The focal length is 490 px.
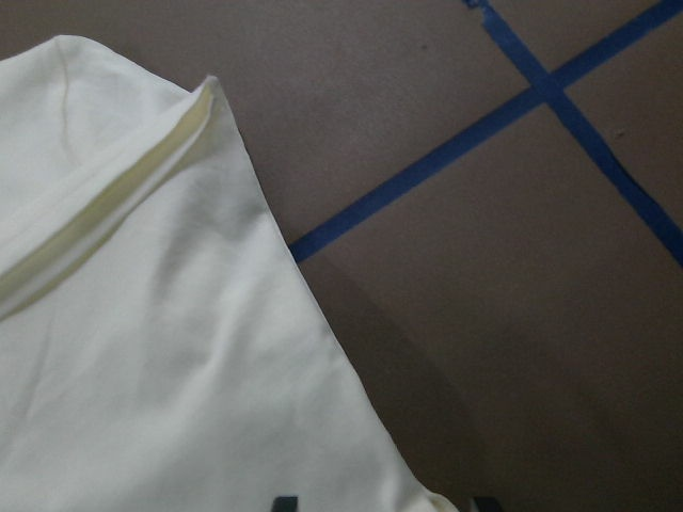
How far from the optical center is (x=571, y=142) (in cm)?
22.3

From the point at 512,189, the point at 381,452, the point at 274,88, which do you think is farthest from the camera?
the point at 274,88

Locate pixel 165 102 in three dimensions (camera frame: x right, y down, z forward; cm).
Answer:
(-8.7, -7.4, 24.2)

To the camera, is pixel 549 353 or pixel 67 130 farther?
pixel 67 130

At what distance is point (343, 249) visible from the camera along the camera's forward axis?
0.749 ft

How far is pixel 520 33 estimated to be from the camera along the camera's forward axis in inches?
9.28

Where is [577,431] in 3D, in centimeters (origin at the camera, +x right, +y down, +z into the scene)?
(9.6, 7.3, 20.2)

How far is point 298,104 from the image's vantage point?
24.4 centimetres

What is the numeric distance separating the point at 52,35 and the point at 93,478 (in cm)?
23.0

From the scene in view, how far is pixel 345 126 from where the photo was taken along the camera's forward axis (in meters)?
0.239

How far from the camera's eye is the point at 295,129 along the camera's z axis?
24.2cm

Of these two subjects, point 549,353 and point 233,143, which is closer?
point 549,353

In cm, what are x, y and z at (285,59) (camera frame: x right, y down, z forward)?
(-2.9, -9.9, 25.0)

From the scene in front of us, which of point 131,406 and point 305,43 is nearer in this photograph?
point 131,406

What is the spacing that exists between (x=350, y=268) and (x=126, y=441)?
0.409 ft

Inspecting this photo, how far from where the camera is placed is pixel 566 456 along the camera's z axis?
0.660 feet

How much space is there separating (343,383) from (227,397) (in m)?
0.051

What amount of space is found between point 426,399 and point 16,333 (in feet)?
0.654

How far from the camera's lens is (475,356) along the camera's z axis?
21.2 cm

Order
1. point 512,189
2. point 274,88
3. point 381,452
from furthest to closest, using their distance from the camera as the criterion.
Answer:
point 274,88, point 512,189, point 381,452

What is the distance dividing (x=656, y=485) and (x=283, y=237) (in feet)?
0.613

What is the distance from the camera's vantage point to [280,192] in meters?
0.237

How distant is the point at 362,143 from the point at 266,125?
4.9 centimetres
